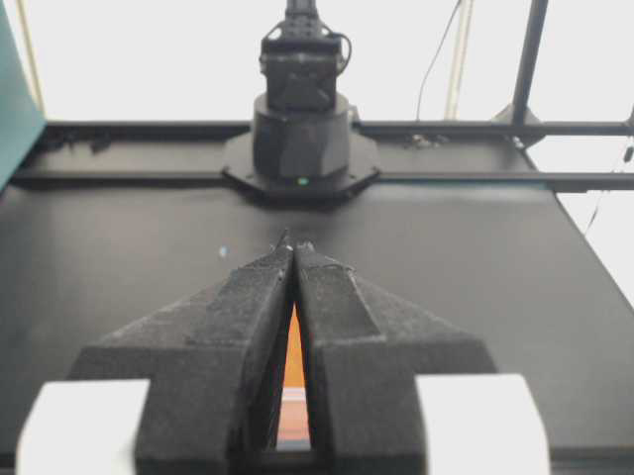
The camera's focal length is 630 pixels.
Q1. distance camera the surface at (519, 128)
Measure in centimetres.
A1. 80.2cm.

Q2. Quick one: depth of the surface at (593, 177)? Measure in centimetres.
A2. 68.1cm.

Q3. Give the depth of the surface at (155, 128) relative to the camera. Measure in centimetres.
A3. 77.7cm.

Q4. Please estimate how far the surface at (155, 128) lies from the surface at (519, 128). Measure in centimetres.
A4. 45.9cm.

